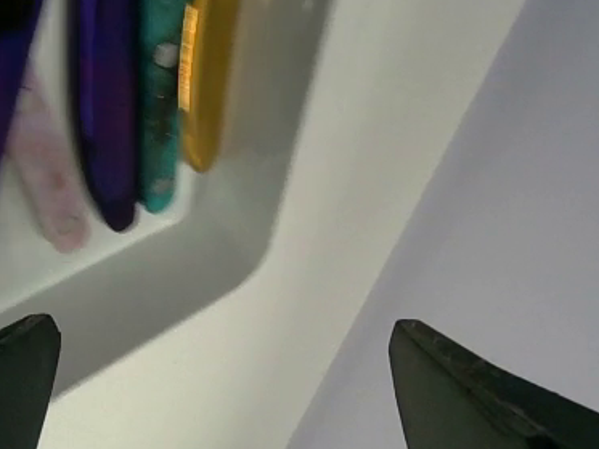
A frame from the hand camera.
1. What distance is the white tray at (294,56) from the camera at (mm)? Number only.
158
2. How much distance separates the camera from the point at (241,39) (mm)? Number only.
166
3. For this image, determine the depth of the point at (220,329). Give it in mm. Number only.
317
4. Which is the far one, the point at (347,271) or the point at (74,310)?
point at (347,271)
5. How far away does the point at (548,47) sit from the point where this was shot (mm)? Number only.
349
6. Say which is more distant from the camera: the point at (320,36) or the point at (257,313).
point at (257,313)
